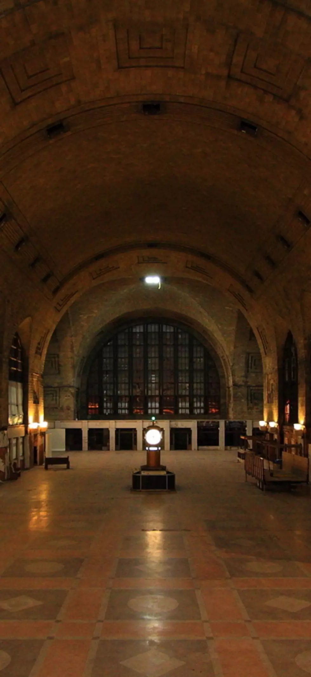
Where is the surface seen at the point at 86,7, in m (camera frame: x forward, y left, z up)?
(9.42, 1.04, 4.96)

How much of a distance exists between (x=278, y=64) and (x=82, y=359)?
2425 cm

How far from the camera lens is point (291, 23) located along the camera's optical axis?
9.31 meters

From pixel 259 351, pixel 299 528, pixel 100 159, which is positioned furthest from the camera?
pixel 259 351

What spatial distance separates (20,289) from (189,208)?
5.50 metres

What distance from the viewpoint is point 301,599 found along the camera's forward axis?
23.6 ft

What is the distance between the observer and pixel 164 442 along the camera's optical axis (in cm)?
3184

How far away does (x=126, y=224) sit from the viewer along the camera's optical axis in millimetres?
19547

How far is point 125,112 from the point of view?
41.7ft

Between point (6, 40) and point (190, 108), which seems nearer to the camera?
point (6, 40)

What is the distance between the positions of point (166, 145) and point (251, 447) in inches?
607

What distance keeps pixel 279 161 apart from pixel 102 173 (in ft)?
14.7

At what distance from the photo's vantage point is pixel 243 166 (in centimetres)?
1436

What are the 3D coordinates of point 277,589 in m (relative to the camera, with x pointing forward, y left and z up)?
(7.64, -1.48, -3.05)

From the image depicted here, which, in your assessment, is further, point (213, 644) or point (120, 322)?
point (120, 322)

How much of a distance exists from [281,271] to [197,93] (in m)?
7.38

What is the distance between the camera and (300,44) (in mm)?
9648

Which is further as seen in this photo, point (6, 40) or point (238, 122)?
point (238, 122)

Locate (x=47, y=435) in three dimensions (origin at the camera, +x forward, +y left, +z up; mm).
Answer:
(25797, 4426, -3976)

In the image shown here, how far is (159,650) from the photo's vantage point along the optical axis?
225 inches

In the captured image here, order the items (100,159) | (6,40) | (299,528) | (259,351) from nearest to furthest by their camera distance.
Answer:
1. (6,40)
2. (299,528)
3. (100,159)
4. (259,351)

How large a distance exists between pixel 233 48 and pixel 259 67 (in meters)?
0.58

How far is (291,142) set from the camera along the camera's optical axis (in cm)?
1212
